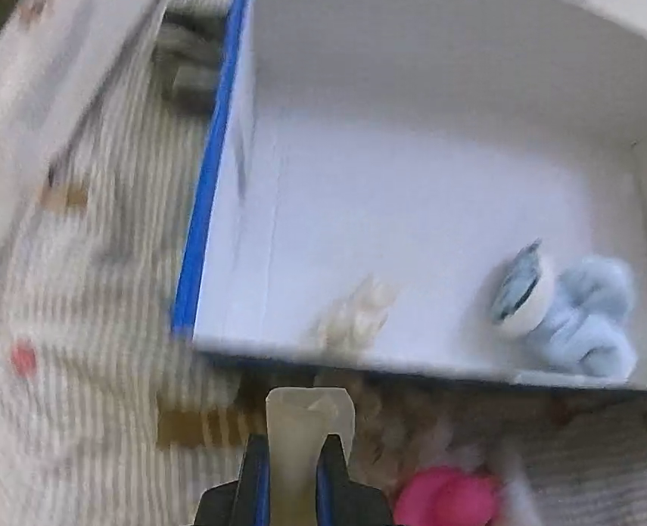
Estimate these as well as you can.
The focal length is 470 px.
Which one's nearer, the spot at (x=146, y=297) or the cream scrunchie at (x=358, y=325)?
Weighing the spot at (x=146, y=297) against the cream scrunchie at (x=358, y=325) for camera distance, the nearer is the cream scrunchie at (x=358, y=325).
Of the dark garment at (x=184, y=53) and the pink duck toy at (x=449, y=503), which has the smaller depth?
Of the dark garment at (x=184, y=53) and the pink duck toy at (x=449, y=503), the lower depth value goes to the pink duck toy.
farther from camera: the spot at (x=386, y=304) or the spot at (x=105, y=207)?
Depth comparison of the spot at (x=386, y=304) and the spot at (x=105, y=207): the farther is the spot at (x=105, y=207).
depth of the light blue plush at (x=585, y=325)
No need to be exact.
The light blue plush at (x=585, y=325) lies at roughly 24 centimeters from the camera.
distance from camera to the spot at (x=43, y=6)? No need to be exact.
Along the camera's viewing axis, the spot at (x=43, y=6) is 35 centimeters out.
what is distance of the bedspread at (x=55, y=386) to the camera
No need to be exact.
The depth at the bedspread at (x=55, y=386) is 23 centimeters.
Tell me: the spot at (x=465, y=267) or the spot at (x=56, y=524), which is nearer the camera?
Of the two, the spot at (x=465, y=267) and the spot at (x=56, y=524), the one nearest the camera is the spot at (x=56, y=524).
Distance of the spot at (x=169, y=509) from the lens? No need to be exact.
In camera coordinates, the spot at (x=169, y=509) has a depth of 20 centimeters.
